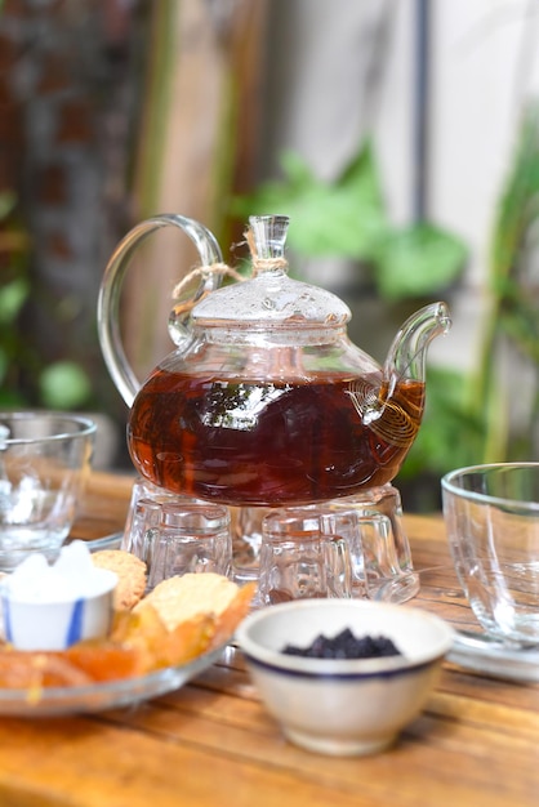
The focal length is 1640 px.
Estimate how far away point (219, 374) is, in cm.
90.3
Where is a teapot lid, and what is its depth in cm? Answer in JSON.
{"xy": [271, 288], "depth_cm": 92.0}
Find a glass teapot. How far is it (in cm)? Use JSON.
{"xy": [266, 380], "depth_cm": 89.1}
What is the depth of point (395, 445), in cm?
91.2
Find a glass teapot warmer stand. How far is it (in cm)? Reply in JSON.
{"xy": [364, 544], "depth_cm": 93.0}
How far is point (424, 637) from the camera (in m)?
0.757
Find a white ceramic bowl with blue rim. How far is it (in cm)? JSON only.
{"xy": [344, 682], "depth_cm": 70.3}
